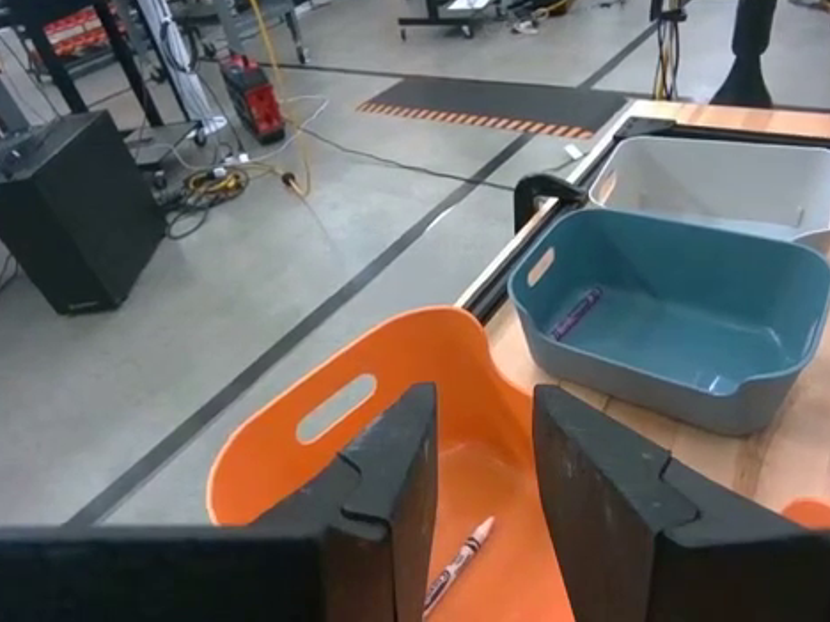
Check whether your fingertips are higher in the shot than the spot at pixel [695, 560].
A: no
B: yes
B
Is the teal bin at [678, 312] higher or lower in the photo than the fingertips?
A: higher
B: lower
A
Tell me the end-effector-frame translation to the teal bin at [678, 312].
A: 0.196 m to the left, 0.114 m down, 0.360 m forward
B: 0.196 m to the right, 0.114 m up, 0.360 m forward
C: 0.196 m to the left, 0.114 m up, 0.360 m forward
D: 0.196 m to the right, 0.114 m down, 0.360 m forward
D
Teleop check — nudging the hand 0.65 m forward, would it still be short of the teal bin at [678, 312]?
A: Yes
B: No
B
